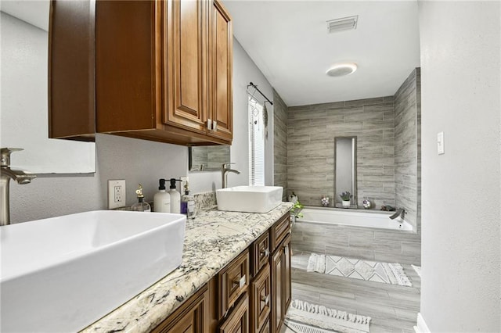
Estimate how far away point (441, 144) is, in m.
1.34
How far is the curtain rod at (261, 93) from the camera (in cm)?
261.1
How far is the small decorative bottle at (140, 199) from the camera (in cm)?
105.0
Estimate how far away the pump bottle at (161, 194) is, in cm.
117.0
